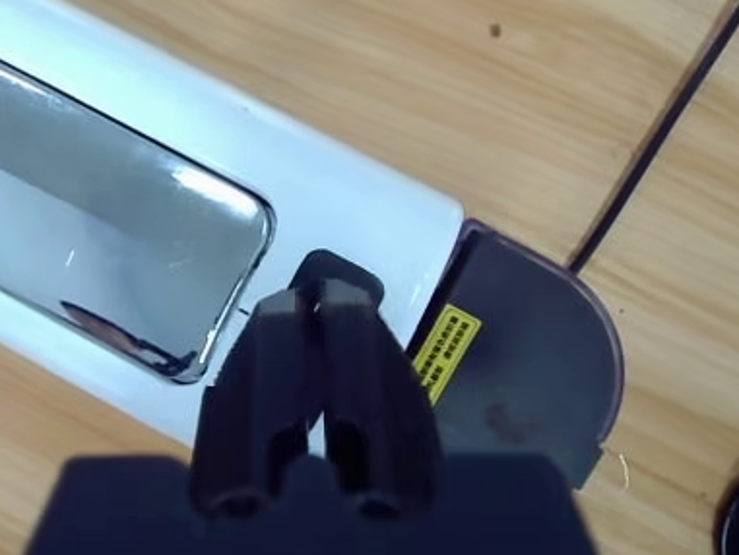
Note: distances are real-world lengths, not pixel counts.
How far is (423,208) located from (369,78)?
0.225 metres

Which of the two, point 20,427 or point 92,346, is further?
point 20,427

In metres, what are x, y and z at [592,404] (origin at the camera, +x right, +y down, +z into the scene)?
(0.070, 0.040, 0.187)

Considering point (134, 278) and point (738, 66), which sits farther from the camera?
point (738, 66)

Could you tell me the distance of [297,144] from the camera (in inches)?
6.01

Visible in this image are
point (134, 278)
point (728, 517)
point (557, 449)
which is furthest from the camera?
point (728, 517)

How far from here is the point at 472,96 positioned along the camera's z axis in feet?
1.164

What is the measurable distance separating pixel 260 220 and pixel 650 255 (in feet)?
0.935

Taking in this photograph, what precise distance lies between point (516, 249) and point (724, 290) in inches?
8.91

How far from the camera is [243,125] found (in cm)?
15.0

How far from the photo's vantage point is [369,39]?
1.168 feet

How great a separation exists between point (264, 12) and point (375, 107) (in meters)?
0.089

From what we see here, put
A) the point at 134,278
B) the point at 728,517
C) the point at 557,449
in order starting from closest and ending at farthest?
the point at 134,278 < the point at 557,449 < the point at 728,517

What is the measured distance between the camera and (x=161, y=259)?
0.437 ft

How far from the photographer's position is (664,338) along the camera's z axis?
352mm

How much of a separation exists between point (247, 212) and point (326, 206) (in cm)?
2.0

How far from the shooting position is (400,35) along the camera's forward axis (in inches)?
14.01

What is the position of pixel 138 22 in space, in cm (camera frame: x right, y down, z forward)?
(-14.4, -15.9, 35.7)

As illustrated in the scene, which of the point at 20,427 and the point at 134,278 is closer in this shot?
the point at 134,278

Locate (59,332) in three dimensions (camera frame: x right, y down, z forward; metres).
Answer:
(-0.081, 0.014, 0.143)

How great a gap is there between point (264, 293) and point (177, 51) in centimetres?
27.9

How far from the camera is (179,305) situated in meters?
0.134

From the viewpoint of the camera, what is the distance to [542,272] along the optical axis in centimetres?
18.8
